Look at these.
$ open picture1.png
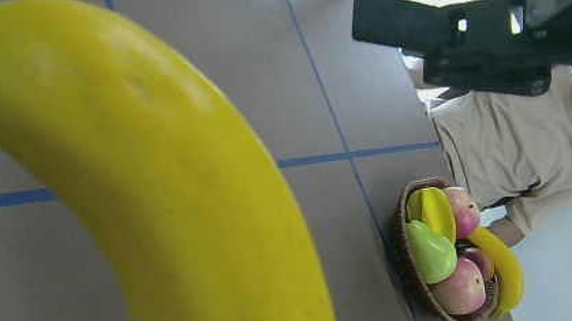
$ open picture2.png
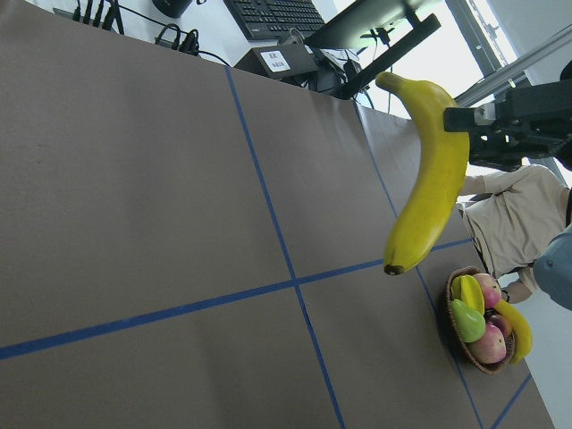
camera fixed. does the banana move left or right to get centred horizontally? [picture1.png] right
